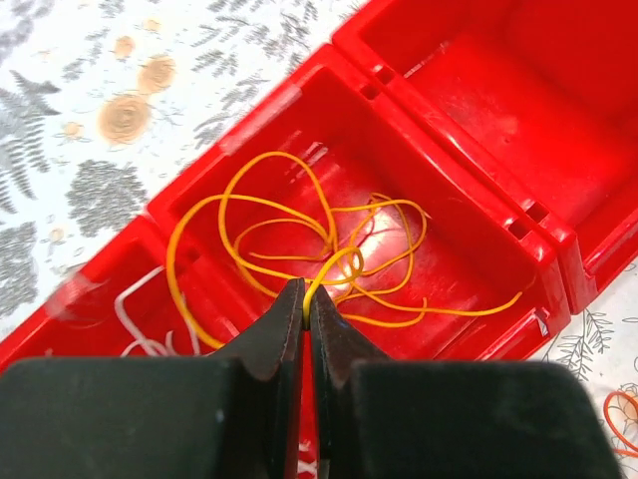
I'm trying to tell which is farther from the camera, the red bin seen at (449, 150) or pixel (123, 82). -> Pixel (123, 82) is further.
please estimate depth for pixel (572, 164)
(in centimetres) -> 23.5 cm.
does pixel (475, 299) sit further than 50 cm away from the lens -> nope
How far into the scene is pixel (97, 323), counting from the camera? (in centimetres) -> That's 20.5 cm.
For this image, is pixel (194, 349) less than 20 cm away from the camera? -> nope
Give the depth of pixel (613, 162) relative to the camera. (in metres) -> Its depth is about 0.231 m.
